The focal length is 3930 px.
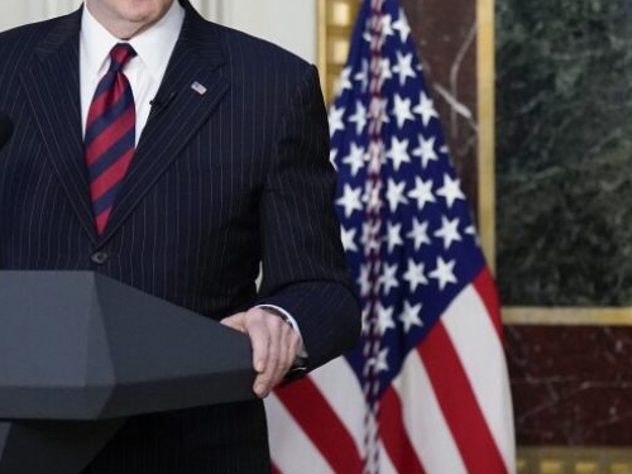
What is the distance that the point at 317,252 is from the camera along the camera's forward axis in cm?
495

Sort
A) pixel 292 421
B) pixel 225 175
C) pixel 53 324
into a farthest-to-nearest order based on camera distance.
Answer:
1. pixel 292 421
2. pixel 225 175
3. pixel 53 324

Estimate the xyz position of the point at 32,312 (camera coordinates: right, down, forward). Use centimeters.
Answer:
(-29, 8, 396)

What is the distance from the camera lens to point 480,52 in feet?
29.7

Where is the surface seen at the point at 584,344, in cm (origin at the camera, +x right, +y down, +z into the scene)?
(61, 25, 899)

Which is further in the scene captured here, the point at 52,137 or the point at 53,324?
the point at 52,137

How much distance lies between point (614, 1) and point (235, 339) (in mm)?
4643

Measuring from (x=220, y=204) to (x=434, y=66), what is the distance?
4221 mm

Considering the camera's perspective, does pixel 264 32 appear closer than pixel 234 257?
No

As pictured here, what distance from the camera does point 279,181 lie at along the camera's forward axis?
5000 millimetres

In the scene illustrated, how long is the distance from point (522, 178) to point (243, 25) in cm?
79

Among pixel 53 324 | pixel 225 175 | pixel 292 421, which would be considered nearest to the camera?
pixel 53 324

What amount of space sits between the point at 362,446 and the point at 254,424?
324cm

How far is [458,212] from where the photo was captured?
8.34 metres

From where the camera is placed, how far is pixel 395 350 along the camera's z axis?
828 centimetres

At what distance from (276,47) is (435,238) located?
3.13 m

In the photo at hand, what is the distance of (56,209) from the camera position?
490 cm

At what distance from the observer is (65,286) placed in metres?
3.93

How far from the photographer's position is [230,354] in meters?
4.37

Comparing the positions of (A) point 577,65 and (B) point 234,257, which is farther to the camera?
(A) point 577,65

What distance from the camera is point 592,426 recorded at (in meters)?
8.99

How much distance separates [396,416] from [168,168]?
3.47 meters

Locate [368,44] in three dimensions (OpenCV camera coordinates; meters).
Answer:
(0.11, -0.41, 8.44)
